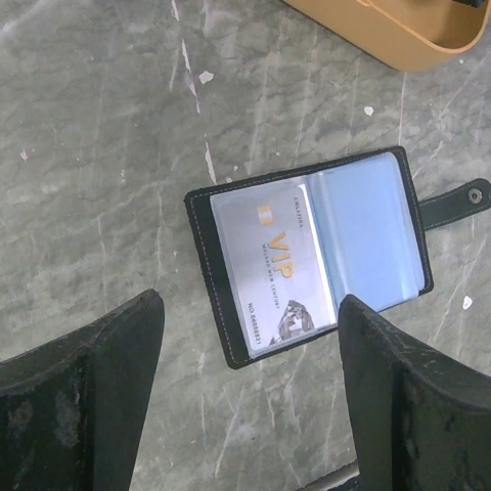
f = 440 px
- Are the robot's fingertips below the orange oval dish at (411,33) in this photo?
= Yes.
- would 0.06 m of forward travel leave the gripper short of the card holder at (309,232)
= Yes.
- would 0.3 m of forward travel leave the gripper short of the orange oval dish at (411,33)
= No.
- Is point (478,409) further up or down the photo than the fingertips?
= Down.
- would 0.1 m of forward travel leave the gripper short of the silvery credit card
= No.
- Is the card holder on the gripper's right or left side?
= right
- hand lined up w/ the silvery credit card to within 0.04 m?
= No.
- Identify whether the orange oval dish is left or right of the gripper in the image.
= right
